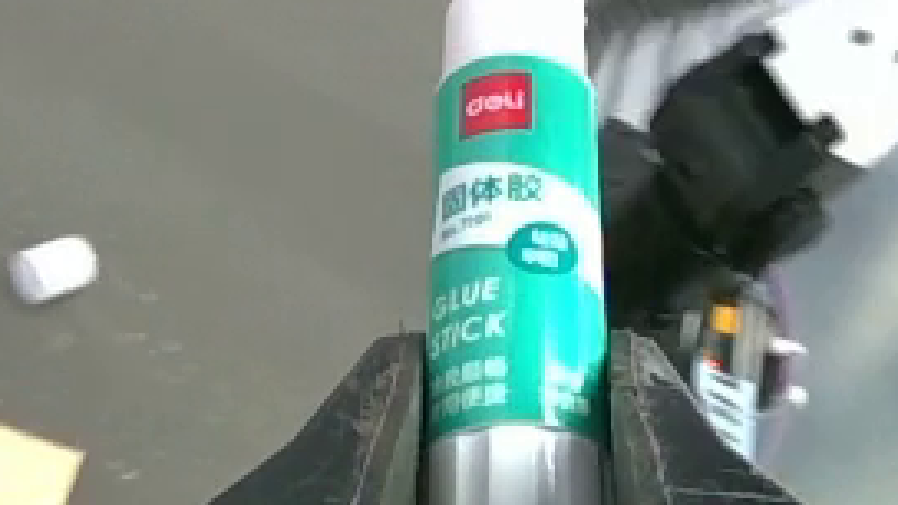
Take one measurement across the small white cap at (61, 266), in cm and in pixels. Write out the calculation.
Real size ≈ 3.3 cm
Endpoints: (11, 284), (98, 254)
Size in pixels = √((98 - 11)² + (284 - 254)²) = 92 px
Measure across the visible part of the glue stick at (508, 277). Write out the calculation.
Real size ≈ 2.0 cm
Endpoints: (430, 277), (602, 277)
Size in pixels = 602 - 430 = 172 px
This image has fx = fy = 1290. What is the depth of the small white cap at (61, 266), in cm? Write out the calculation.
Depth = focal length × real size / size in pixels = 1290 × 3.3 / 92 = 46.3 cm
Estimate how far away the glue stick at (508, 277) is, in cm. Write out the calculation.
Depth = focal length × real size / size in pixels = 1290 × 2.0 / 172 = 15.0 cm
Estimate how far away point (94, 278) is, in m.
0.494
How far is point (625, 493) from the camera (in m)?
0.120
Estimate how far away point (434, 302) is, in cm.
14.8
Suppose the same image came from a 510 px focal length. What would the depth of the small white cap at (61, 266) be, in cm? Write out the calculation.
Depth = focal length × real size / size in pixels = 510 × 3.3 / 92 = 18.3 cm
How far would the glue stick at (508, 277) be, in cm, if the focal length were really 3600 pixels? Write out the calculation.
Depth = focal length × real size / size in pixels = 3600 × 2.0 / 172 = 41.9 cm
